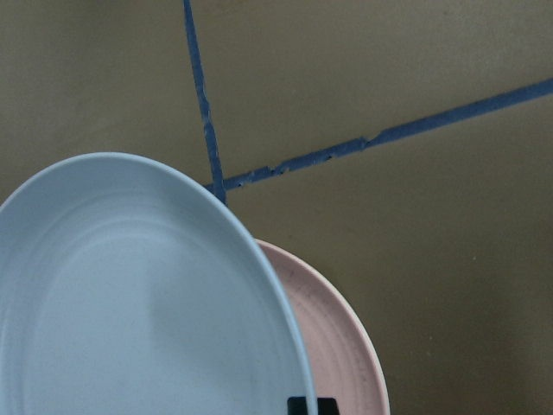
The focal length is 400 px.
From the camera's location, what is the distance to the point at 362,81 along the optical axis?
301 millimetres

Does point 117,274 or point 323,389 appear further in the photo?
point 323,389

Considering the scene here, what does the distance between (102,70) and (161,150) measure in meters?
0.117

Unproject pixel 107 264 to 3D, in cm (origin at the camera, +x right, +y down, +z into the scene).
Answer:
(-8.5, 2.9, 19.9)

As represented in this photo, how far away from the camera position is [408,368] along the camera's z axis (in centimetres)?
26.9

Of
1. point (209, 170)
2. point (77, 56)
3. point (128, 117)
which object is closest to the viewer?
point (209, 170)

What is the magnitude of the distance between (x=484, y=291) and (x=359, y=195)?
0.339 ft

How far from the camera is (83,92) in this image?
0.408 m

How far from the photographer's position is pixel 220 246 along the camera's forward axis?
0.584ft

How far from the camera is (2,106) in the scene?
1.488ft

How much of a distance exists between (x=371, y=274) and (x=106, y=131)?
0.934 ft

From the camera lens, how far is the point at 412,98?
286 millimetres

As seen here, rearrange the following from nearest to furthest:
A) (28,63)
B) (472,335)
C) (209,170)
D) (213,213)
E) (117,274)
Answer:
(213,213) < (117,274) < (472,335) < (209,170) < (28,63)

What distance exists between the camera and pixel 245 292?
0.174 meters

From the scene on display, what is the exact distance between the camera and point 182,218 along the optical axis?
184 millimetres

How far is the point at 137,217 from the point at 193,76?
20.7cm

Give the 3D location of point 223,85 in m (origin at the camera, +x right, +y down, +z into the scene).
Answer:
(-0.047, -0.105, 0.346)

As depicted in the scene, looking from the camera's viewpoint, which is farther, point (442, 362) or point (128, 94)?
point (128, 94)

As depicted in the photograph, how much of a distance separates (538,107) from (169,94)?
292mm

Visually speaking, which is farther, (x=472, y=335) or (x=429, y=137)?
(x=429, y=137)

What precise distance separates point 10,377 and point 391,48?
0.317 meters

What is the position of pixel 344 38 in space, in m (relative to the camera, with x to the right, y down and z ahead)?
(0.052, -0.130, 0.310)

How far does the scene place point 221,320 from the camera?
180 millimetres
